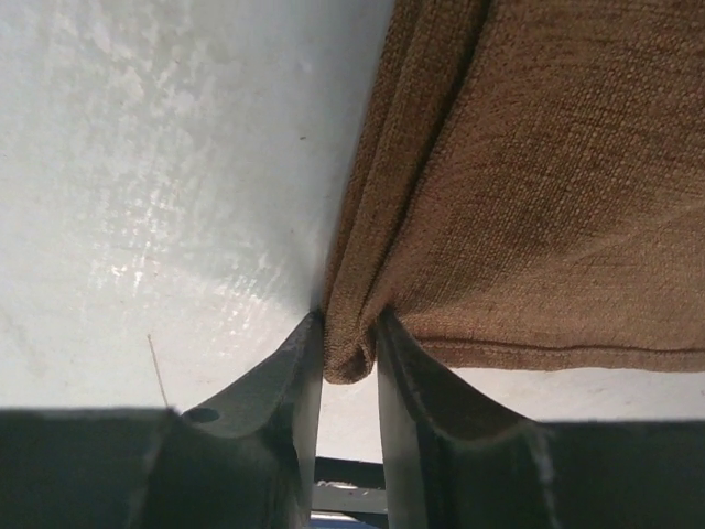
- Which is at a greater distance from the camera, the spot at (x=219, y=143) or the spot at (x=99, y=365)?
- The spot at (x=99, y=365)
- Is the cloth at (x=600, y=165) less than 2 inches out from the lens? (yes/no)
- No
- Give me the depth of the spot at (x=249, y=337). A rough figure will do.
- Around 6 inches
